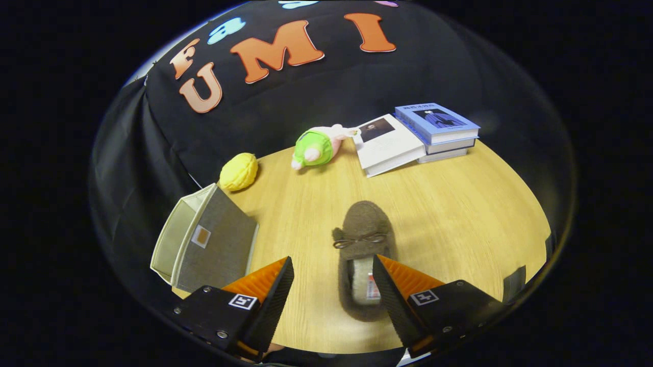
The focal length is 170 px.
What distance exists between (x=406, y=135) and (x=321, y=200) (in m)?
0.292

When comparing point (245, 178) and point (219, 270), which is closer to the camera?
point (219, 270)

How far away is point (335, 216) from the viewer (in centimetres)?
35.5

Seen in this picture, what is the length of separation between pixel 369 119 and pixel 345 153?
275 millimetres

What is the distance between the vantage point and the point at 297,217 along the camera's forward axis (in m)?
0.386

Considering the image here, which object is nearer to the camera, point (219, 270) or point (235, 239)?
point (219, 270)

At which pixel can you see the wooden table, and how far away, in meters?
(459, 213), 0.251 meters

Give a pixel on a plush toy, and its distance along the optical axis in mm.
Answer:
(319,146), 422 mm

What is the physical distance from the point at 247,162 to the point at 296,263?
444 mm

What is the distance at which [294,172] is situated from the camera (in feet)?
1.770

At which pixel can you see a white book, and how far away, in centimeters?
(387, 148), 38.6 centimeters

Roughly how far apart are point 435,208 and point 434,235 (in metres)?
0.066

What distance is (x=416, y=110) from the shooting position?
41.4 centimetres

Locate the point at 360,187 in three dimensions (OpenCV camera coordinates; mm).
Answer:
(70, -8, 394)

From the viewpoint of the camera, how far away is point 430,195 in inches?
12.16

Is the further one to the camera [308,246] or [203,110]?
[203,110]

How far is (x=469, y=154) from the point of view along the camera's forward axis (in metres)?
0.336

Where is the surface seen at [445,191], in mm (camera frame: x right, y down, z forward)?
(243, 3, 300)

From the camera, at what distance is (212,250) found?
23.1 cm

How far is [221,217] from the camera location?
0.932ft

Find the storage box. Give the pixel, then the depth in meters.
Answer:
(206, 242), 0.225 meters
